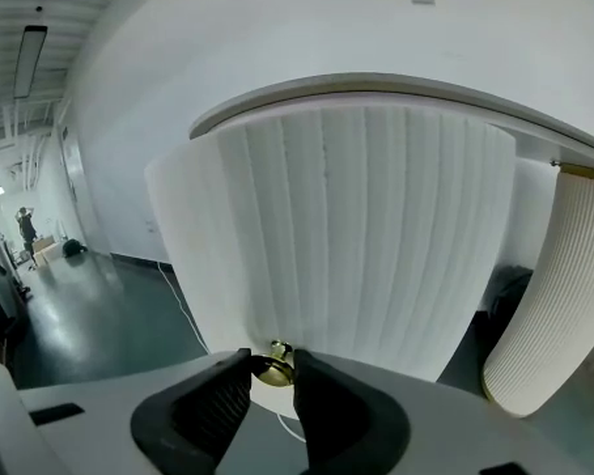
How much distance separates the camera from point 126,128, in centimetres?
148.0 centimetres
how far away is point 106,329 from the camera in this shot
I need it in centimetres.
109.2 centimetres
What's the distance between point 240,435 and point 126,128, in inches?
106.0 inches
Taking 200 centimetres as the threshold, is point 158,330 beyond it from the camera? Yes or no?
No
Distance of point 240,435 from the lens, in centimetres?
59.8 centimetres
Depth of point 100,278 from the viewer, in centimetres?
187.0 centimetres
